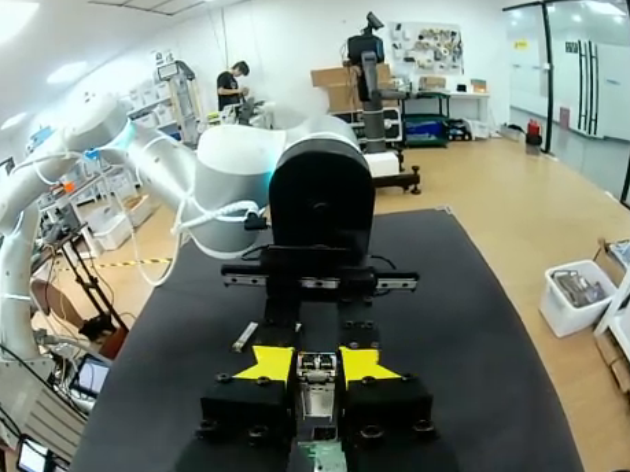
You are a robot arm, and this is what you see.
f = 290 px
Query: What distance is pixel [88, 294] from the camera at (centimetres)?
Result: Roughly 128.3 centimetres from the viewpoint.
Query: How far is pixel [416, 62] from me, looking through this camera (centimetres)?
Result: Around 296.9 centimetres.
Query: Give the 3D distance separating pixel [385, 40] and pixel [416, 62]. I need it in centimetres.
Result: Close to 47.8 centimetres.
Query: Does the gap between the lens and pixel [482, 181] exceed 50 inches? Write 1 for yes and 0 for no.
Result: 1
